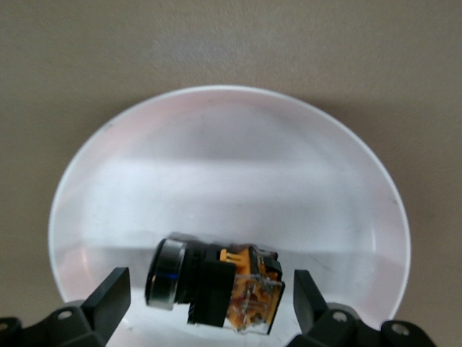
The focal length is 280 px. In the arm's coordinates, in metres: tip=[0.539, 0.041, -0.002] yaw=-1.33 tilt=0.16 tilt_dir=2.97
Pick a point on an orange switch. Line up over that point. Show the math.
Orange switch: at (216, 293)
Where the gripper would land: (214, 276)
Error right in the image ~ 0.005 m
Error up in the image ~ 0.009 m, ignoring height (the point only appears below the landing spot because of the viewpoint)
Image right, in the arm's axes = (cos(yaw), sin(yaw)) = (cos(-1.33), sin(-1.33)) = (0.238, -0.971)
Image up, in the arm's axes = (-sin(yaw), cos(yaw)) = (0.971, 0.238)
Move = error right * image right + error up * image up = 0.005 * (0.238, -0.971) + 0.009 * (0.971, 0.238) = (0.010, -0.003) m
Target = tip + move = (0.539, 0.041) + (0.010, -0.003) = (0.549, 0.038) m
Distance to move = sqrt(0.010**2 + (-0.003)**2) = 0.010 m
Lined up before the move (within 0.02 m)? 0.010 < 0.02, so yes
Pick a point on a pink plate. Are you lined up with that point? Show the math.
Pink plate: at (108, 188)
Where the gripper would land: (214, 276)
Error right in the image ~ -0.056 m
Error up in the image ~ 0.054 m
Image right, in the arm's axes = (cos(yaw), sin(yaw)) = (cos(-1.33), sin(-1.33)) = (0.238, -0.971)
Image up, in the arm's axes = (-sin(yaw), cos(yaw)) = (0.971, 0.238)
Move = error right * image right + error up * image up = -0.056 * (0.238, -0.971) + 0.054 * (0.971, 0.238) = (0.039, 0.067) m
Target = tip + move = (0.539, 0.041) + (0.039, 0.067) = (0.578, 0.108) m
Distance to move = sqrt(0.039**2 + 0.067**2) = 0.078 m
Lined up (within 0.02 m)? 0.078 >= 0.02, so no
